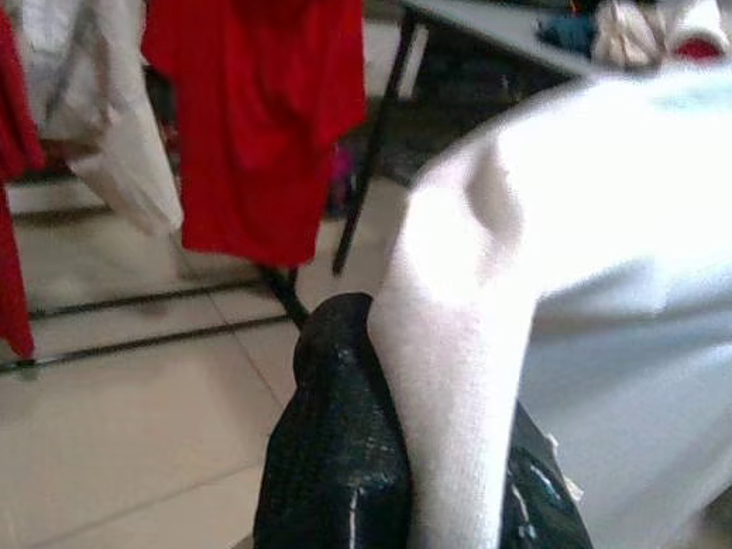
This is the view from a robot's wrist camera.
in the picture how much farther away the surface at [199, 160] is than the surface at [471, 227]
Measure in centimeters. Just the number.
96.2
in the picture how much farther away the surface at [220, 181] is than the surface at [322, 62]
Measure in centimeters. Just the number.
13.8
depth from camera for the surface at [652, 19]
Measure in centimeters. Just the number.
97.5
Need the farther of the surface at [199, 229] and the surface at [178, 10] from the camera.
surface at [199, 229]
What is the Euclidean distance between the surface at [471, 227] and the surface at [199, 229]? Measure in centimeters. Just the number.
109.0
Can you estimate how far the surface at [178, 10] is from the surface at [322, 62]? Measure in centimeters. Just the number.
25.9
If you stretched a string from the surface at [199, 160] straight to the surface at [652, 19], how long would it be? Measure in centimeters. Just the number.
81.9
